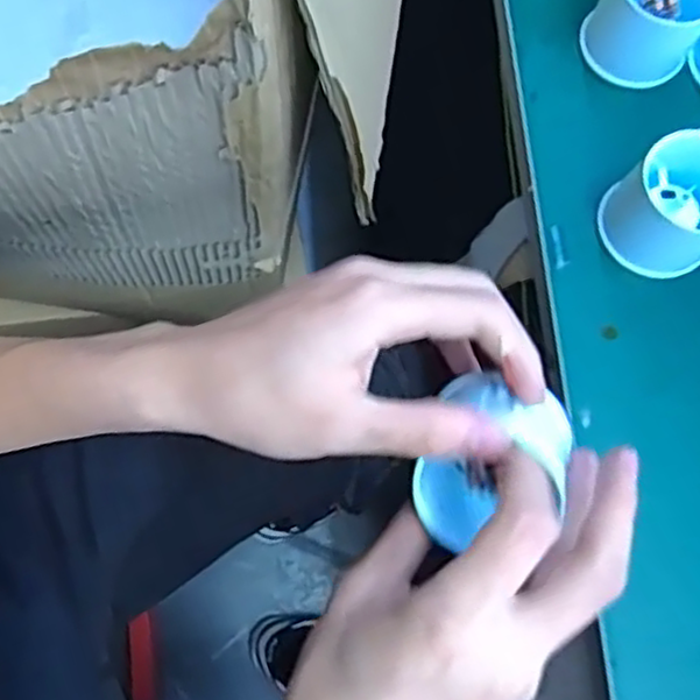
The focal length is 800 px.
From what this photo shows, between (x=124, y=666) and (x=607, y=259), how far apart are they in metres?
0.631

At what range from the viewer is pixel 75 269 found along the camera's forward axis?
1.646ft

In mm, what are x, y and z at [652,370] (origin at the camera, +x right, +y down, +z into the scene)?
(143, 9, 408)

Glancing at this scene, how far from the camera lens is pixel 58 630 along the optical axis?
1.516ft

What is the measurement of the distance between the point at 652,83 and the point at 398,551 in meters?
0.298

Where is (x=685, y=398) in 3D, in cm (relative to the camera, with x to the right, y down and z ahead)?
(15.6, 2.2, 40.5)

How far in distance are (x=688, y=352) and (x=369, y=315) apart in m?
0.204

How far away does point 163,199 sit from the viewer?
41.0cm

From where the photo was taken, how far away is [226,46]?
0.289 metres

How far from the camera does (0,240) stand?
1.506 feet

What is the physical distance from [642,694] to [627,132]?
27.3cm

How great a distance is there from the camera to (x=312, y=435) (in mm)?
281

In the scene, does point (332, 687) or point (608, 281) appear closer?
point (332, 687)

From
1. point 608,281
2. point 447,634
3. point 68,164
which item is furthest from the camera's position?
point 608,281

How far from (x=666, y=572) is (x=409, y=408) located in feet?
0.566

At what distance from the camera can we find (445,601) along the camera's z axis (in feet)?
0.854

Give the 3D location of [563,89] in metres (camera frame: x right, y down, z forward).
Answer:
(0.112, -0.141, 0.441)

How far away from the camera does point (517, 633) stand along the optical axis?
0.857 feet

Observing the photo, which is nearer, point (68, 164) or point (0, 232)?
point (68, 164)

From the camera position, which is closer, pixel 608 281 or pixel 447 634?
pixel 447 634

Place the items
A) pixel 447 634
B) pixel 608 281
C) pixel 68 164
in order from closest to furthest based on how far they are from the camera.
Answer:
pixel 447 634
pixel 68 164
pixel 608 281

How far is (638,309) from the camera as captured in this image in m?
0.416

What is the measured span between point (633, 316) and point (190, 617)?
733mm
